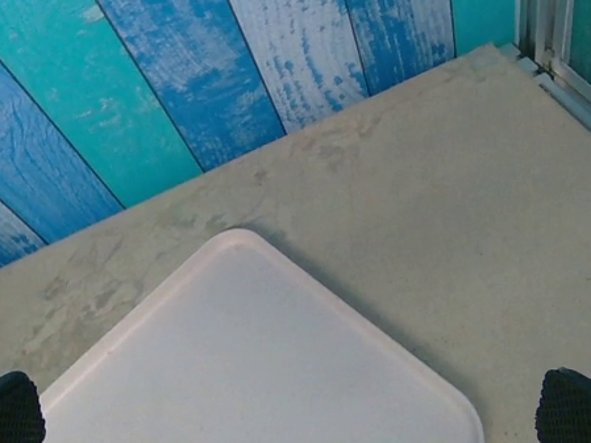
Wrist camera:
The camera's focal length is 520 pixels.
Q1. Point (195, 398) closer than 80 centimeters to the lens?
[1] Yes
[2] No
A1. 1

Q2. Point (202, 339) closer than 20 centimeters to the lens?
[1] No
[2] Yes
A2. 1

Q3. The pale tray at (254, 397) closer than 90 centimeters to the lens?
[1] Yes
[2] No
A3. 1

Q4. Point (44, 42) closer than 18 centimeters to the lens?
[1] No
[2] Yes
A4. 1

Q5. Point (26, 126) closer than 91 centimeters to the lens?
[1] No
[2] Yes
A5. 2

